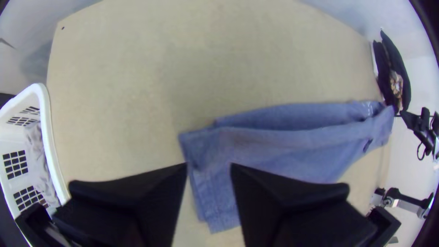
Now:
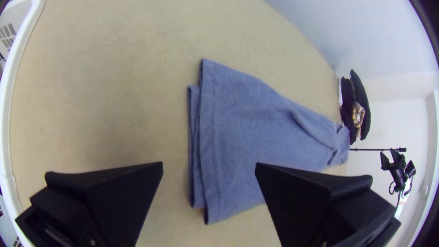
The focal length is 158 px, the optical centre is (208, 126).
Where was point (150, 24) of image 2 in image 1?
[132, 86]
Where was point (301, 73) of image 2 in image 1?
[317, 59]
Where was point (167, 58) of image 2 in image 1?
[155, 113]
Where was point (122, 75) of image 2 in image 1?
[127, 139]
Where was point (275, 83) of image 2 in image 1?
[279, 89]
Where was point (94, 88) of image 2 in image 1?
[112, 153]
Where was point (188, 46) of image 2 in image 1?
[171, 94]
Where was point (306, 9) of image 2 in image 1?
out of view
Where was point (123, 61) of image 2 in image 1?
[123, 128]
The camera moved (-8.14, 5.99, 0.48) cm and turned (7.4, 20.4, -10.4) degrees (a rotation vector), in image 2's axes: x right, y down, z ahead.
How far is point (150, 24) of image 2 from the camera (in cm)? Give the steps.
Same point in image 1: (132, 86)
Lens distortion: too large to triangulate
Depth by eye ~ 13.9 cm
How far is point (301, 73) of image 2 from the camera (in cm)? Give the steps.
Same point in image 1: (317, 59)
Lens distortion: too large to triangulate
Depth by eye ~ 30.6 cm
